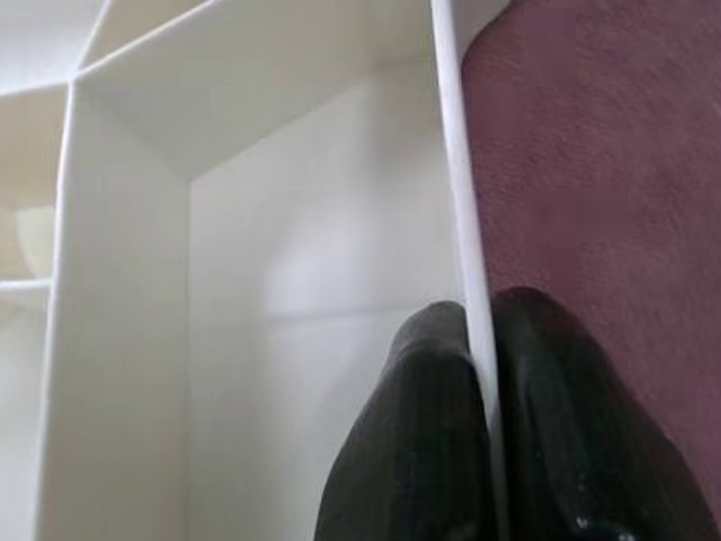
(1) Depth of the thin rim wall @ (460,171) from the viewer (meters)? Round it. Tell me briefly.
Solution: The camera is 0.09 metres from the thin rim wall @ (460,171).
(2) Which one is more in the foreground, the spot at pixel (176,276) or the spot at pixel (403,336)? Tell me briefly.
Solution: The spot at pixel (403,336), it seems.
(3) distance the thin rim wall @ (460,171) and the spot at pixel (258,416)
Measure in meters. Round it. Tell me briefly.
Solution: roughly 0.09 metres
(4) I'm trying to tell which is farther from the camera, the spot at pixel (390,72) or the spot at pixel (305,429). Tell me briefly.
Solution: The spot at pixel (390,72).
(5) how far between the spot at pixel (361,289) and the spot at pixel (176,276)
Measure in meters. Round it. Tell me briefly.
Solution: Around 0.05 metres.
